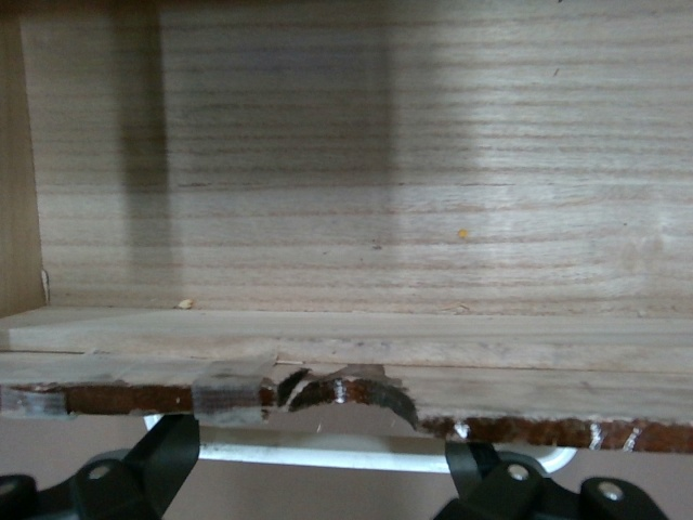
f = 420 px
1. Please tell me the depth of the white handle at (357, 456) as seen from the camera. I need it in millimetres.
It's about 210 millimetres away.
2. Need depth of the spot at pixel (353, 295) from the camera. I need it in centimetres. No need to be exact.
Approximately 19 centimetres.
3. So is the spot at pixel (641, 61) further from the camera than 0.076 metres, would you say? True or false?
True.
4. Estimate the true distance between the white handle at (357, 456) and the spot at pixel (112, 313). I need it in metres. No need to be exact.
roughly 0.13 metres
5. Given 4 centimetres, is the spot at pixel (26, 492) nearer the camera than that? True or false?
False.
